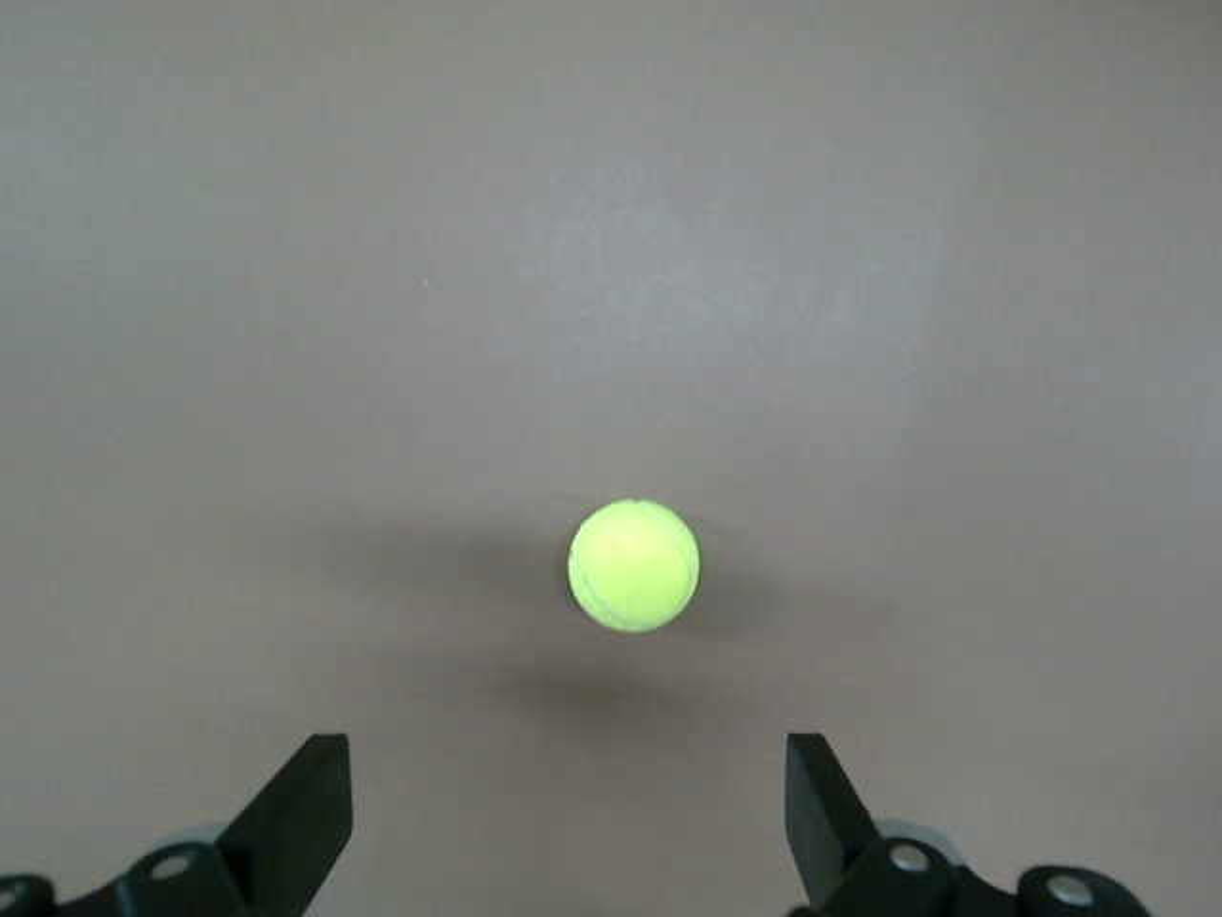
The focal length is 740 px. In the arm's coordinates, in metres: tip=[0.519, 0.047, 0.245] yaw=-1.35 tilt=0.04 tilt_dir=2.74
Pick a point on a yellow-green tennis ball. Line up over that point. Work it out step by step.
Yellow-green tennis ball: pixel (634, 558)
Spot straight below the gripper: (606, 548)
Error right in the picture ≈ 0.013 m
Error up in the picture ≈ -0.005 m
Picture right, in the arm's axes = (cos(yaw), sin(yaw)) = (cos(-1.35), sin(-1.35)) = (0.219, -0.976)
Picture up, in the arm's axes = (-sin(yaw), cos(yaw)) = (0.976, 0.219)
Move = error right × picture right + error up × picture up = 0.013 × (0.219, -0.976) + (-0.005) × (0.976, 0.219) = (-0.002, -0.014) m
New position = tip + move = (0.519, 0.047) + (-0.002, -0.014) = (0.517, 0.033) m
Length of the move = √((-0.002)² + (-0.014)²) = 0.014 m
Lined up already (within 0.02 m)? 0.014 < 0.02, so yes
